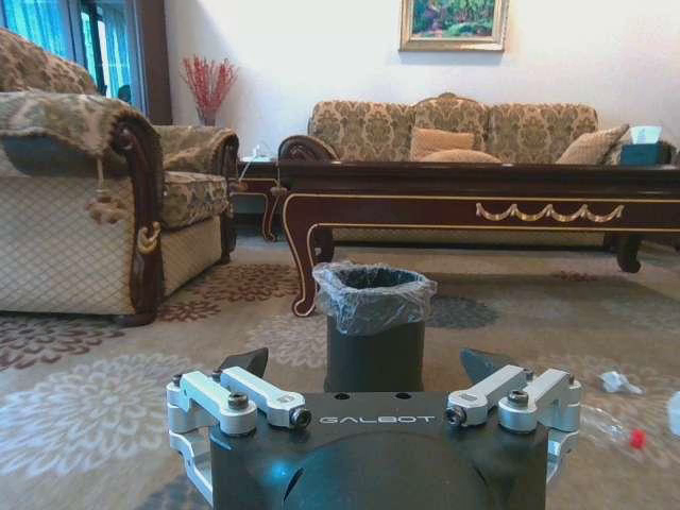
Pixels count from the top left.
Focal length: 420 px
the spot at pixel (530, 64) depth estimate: 10.5 feet.
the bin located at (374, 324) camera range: 2.7 feet.
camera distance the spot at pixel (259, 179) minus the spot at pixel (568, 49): -1.7 feet.
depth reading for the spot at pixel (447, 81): 10.6 feet.
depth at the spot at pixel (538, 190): 4.3 feet.
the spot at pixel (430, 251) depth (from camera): 8.2 feet.
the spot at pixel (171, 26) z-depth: 10.6 feet.
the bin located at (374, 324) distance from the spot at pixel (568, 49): 11.0 feet.
